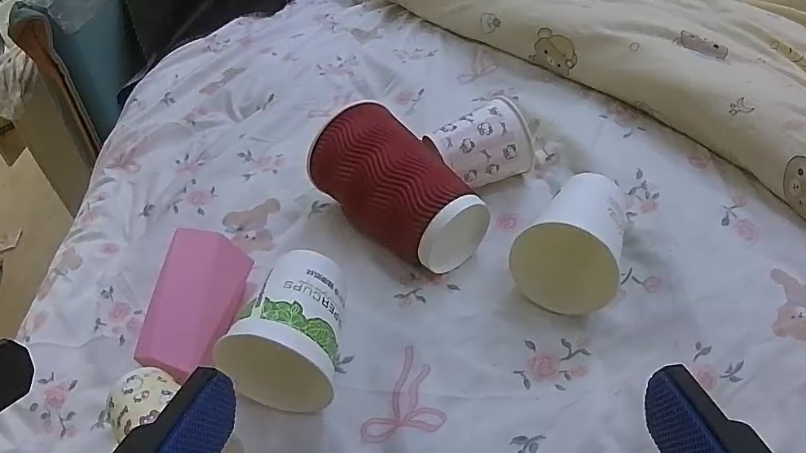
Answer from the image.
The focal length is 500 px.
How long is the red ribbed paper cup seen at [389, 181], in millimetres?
145 millimetres

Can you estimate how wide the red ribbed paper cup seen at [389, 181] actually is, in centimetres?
7.9 centimetres

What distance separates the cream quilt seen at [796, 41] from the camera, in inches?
16.7 inches

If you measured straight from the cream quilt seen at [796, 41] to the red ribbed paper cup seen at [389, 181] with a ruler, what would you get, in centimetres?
47.4 centimetres

